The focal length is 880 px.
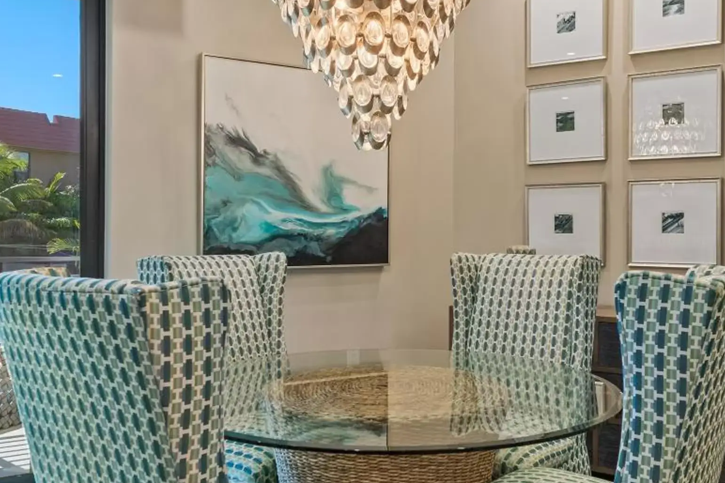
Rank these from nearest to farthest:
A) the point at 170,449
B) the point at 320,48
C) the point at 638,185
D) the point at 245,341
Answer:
1. the point at 170,449
2. the point at 320,48
3. the point at 245,341
4. the point at 638,185

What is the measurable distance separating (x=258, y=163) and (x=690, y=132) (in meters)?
2.01

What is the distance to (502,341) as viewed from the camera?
10.5 ft

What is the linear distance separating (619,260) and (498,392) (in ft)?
6.80

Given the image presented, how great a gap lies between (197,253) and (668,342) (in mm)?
2758

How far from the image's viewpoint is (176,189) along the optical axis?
400 centimetres

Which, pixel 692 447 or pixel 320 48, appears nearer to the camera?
pixel 692 447

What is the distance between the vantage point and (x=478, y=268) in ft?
10.9

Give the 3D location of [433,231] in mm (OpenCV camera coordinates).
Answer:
(396, -57, 4867)

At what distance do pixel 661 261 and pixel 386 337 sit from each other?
150cm

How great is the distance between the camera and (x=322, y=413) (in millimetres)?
2118

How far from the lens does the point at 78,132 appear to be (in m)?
3.90

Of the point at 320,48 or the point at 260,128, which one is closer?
the point at 320,48

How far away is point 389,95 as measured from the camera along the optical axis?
8.46 feet

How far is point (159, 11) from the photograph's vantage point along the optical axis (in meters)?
3.94

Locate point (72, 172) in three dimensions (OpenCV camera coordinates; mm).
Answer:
(-1269, -300, 3888)

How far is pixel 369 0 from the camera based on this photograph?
2502mm

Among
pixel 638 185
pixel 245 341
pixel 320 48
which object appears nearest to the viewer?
pixel 320 48

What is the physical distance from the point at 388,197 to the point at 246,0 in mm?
1242

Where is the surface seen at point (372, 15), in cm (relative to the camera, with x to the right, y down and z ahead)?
(3, -65, 251)

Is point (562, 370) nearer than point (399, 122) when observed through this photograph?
Yes

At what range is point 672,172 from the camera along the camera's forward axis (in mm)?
4009

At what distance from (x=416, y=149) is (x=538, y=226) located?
0.82 metres
